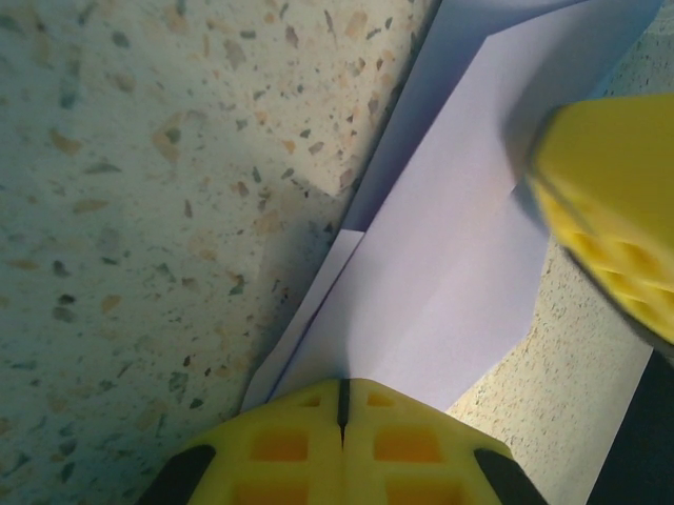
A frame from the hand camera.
Tell me if the surface at <439, 284> is farther away than the surface at <254, 379>.

yep

how far away is the surface at <535, 62> from the camera in this shot

4.0 inches

Estimate the distance that separates the surface at <593, 297> and the surface at <535, 62>.

6.7 inches

